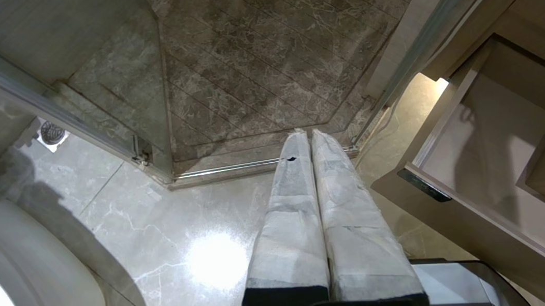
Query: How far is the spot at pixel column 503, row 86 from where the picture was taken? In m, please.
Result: About 0.76 meters.
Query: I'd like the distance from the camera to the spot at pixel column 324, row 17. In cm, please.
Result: About 112 centimeters.
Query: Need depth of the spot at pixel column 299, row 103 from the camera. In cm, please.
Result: About 104 centimeters.
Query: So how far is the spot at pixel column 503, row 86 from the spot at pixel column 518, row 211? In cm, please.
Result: About 29 centimeters.
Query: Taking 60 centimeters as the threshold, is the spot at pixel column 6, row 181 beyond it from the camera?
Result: Yes.
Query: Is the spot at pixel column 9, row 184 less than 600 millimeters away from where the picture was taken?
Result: No.
